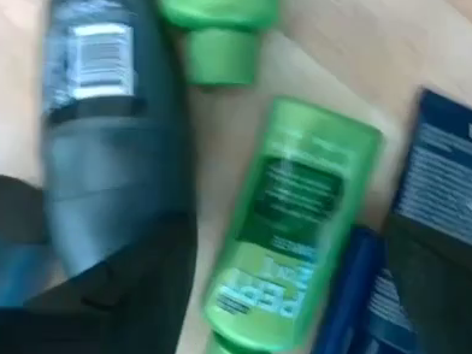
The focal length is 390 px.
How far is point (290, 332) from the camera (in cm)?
12.3
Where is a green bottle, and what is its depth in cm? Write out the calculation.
Pixel: (284, 230)
Endpoints: (229, 228), (335, 265)
Span in pixels = √((335 − 229)² + (265 − 228)²) = 112 px
Actual span ≈ 3.6 cm
Distance from the camera = focal length × actual span / span in pixels = 390 × 3.6 / 112 = 12.5 cm
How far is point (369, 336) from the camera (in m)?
0.134
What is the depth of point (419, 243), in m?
0.087
